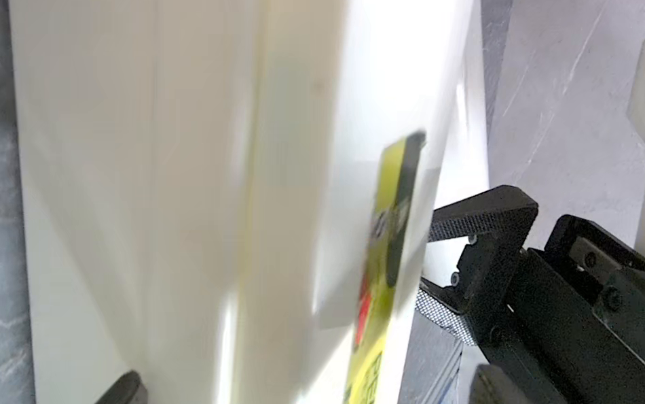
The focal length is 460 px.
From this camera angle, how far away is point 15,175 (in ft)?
0.39

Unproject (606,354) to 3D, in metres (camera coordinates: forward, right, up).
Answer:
(0.159, 0.093, -0.045)

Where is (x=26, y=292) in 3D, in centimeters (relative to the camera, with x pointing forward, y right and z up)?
(13.2, -8.5, -2.4)

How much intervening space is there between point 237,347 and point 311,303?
0.71 inches

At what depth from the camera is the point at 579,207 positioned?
58.8 cm

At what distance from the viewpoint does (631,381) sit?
0.15 m

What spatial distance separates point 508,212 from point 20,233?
16.6 cm

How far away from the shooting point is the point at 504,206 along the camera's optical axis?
183 mm

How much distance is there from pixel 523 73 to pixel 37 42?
1.909ft

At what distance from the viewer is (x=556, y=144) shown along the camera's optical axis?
1.898 ft

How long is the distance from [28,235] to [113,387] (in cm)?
5.6

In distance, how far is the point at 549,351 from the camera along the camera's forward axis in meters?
0.18

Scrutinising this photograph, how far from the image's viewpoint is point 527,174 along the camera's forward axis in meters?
0.61

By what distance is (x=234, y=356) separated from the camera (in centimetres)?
8.6

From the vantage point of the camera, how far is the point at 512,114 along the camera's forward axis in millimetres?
593

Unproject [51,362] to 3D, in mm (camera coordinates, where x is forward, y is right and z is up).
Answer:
(132, -76, -41)
